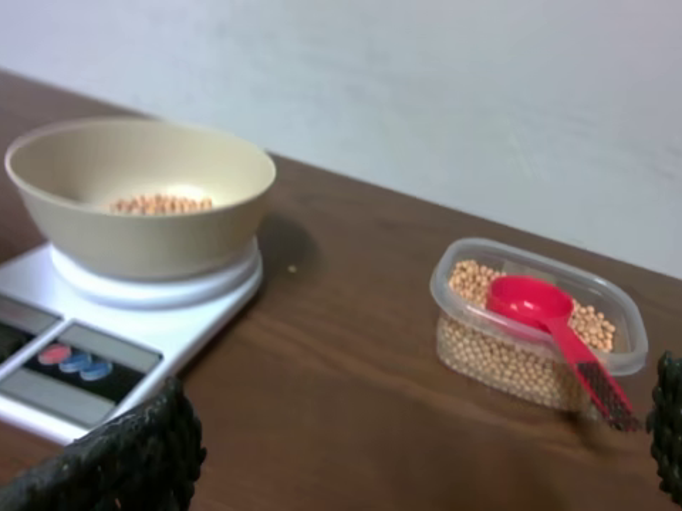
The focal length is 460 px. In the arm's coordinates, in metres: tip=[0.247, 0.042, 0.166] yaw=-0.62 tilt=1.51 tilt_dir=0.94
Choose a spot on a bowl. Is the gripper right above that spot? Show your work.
Bowl: at (90, 162)
Where the gripper would land: below the picture
Gap right in the picture ~ -0.240 m
Gap up in the picture ~ 0.282 m
Picture right, in the arm's axes = (cos(yaw), sin(yaw)) = (cos(-0.62), sin(-0.62)) = (0.814, -0.581)
Picture up, in the arm's axes = (-sin(yaw), cos(yaw)) = (0.581, 0.814)
Move = gap right * picture right + gap up * picture up = -0.240 * (0.814, -0.581) + 0.282 * (0.581, 0.814) = (-0.032, 0.369) m
Target = tip + move = (0.247, 0.042) + (-0.032, 0.369) = (0.215, 0.411) m
Distance to move = sqrt((-0.032)**2 + 0.369**2) = 0.370 m
Lined up (within 0.02 m)? 0.370 >= 0.02, so no
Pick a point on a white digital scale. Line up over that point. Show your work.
White digital scale: at (77, 338)
Where the gripper would land: below the picture
Gap right in the picture ~ -0.177 m
Gap up in the picture ~ 0.155 m
Picture right, in the arm's axes = (cos(yaw), sin(yaw)) = (cos(-0.62), sin(-0.62)) = (0.814, -0.581)
Picture up, in the arm's axes = (-sin(yaw), cos(yaw)) = (0.581, 0.814)
Move = gap right * picture right + gap up * picture up = -0.177 * (0.814, -0.581) + 0.155 * (0.581, 0.814) = (-0.054, 0.229) m
Target = tip + move = (0.247, 0.042) + (-0.054, 0.229) = (0.193, 0.271) m
Distance to move = sqrt((-0.054)**2 + 0.229**2) = 0.235 m
Lined up to begin with (within 0.02 m)? 0.235 >= 0.02, so no
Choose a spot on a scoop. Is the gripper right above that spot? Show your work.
Scoop: at (527, 300)
Where the gripper would land: below the picture
Gap right in the picture ~ 0.116 m
Gap up in the picture ~ 0.235 m
Picture right, in the arm's axes = (cos(yaw), sin(yaw)) = (cos(-0.62), sin(-0.62)) = (0.814, -0.581)
Picture up, in the arm's axes = (-sin(yaw), cos(yaw)) = (0.581, 0.814)
Move = gap right * picture right + gap up * picture up = 0.116 * (0.814, -0.581) + 0.235 * (0.581, 0.814) = (0.231, 0.124) m
Target = tip + move = (0.247, 0.042) + (0.231, 0.124) = (0.478, 0.166) m
Distance to move = sqrt(0.231**2 + 0.124**2) = 0.262 m
Lined up (within 0.02 m)? 0.262 >= 0.02, so no
